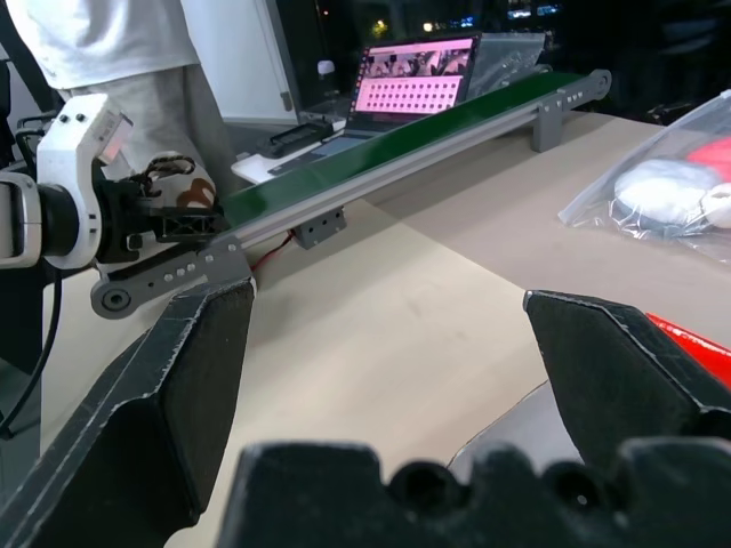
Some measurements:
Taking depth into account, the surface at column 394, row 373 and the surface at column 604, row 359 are 10.3 in apart.
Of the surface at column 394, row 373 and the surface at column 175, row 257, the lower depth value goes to the surface at column 394, row 373.
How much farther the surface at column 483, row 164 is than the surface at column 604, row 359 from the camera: 20.1 in.
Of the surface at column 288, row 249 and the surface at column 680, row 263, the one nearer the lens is the surface at column 680, row 263.
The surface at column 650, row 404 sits 2.6 in from the camera.
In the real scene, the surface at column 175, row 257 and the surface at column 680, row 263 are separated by 16.5 in, point to point.
